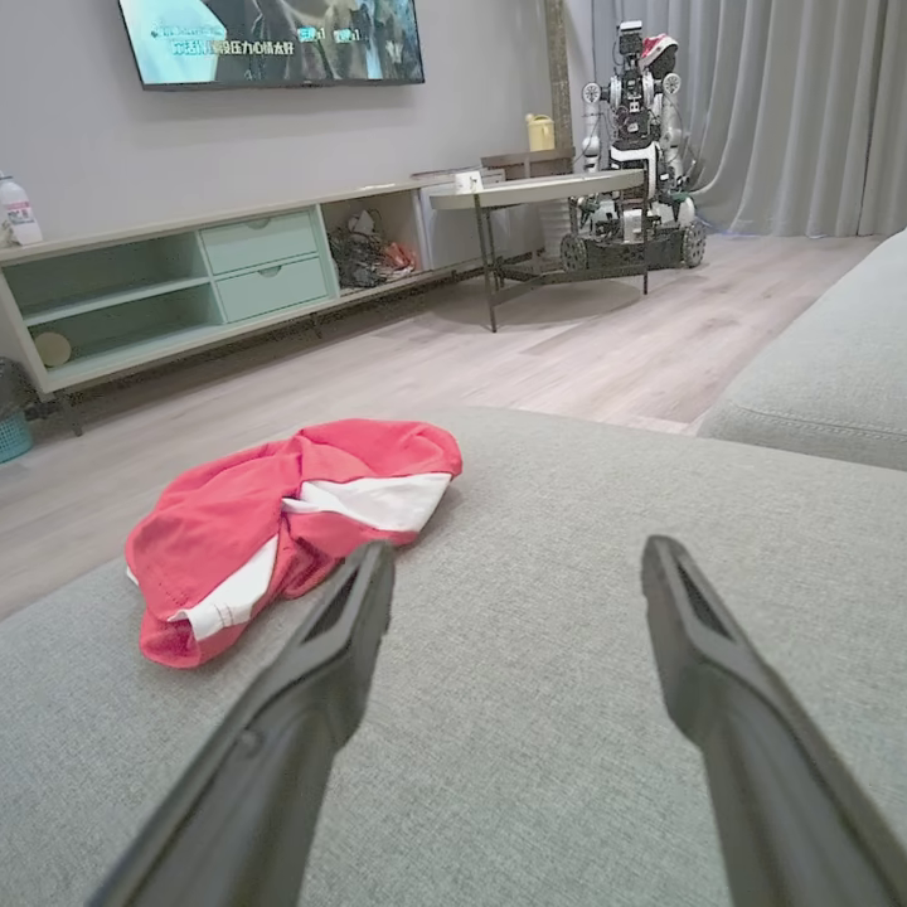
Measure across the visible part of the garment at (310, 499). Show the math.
Physical size ≈ 19.7 cm
Endpoints: (144, 597), (435, 427)
Apparent size = √((435 - 144)² + (597 - 427)²) = 337 px
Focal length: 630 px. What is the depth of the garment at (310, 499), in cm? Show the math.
Depth = focal length × physical size / apparent size = 630 × 19.7 / 337 = 36.8 cm
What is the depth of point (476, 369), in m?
1.881
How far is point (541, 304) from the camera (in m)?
2.517
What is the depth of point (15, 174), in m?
1.849
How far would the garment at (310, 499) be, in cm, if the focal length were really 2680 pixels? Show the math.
Depth = focal length × physical size / apparent size = 2680 × 19.7 / 337 = 156.7 cm
